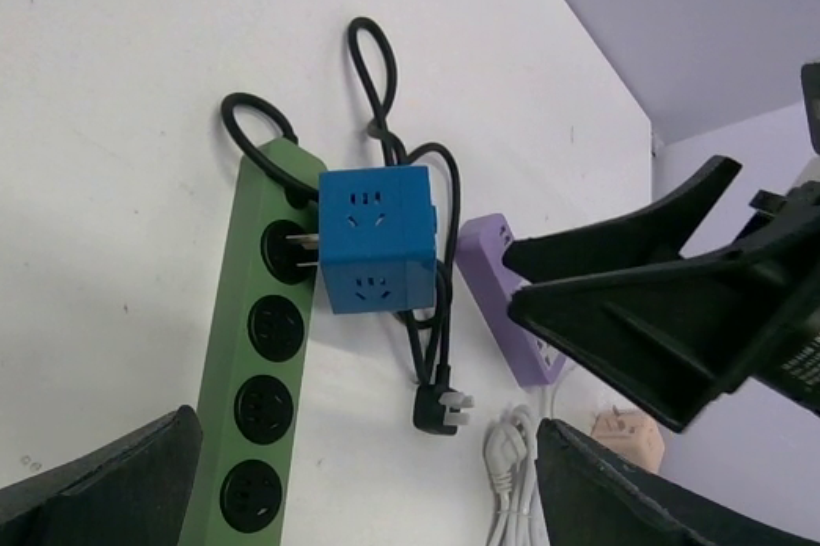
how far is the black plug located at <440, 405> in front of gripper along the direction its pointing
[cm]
17.9
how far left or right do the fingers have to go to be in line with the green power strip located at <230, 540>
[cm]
left 7.4
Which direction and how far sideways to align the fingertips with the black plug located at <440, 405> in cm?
right 4.0
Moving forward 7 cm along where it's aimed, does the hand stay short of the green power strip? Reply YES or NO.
NO
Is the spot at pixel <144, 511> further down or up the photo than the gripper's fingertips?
down
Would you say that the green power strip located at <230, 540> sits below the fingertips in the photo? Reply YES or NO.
YES
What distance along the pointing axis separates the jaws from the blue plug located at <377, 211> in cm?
17.5
